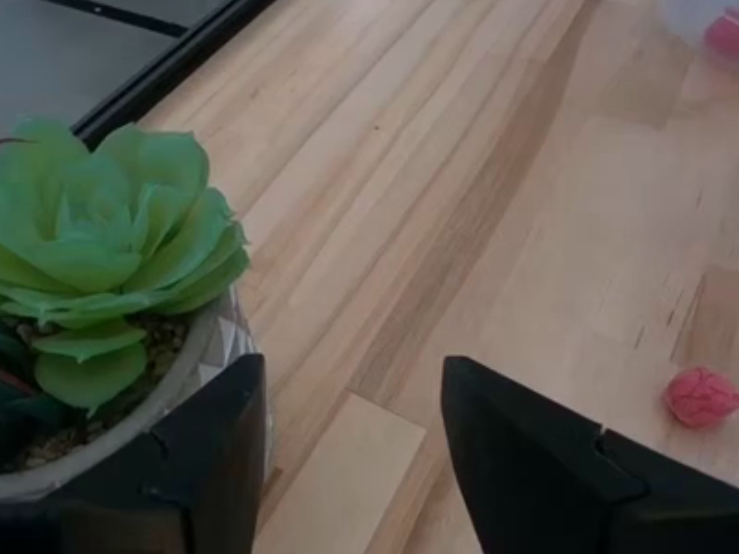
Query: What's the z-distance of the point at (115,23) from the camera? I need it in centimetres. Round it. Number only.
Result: 228
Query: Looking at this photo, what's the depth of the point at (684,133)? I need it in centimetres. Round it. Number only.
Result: 42
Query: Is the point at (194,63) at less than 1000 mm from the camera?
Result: yes
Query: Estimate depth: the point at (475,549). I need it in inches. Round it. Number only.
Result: 10
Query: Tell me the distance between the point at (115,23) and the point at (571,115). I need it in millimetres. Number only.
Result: 2348
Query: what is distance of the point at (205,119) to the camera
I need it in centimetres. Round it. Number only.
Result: 44
